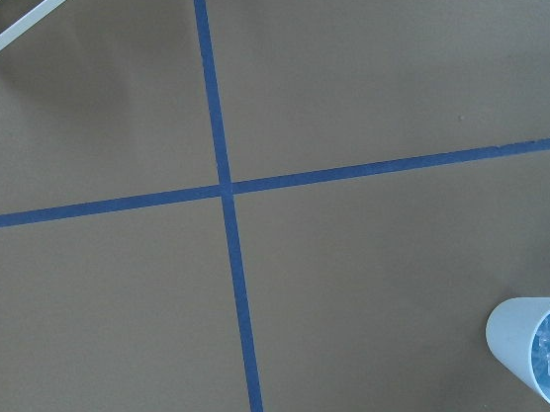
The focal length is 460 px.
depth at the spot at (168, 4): 38.9cm
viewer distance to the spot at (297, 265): 37.7cm
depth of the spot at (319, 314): 37.5cm
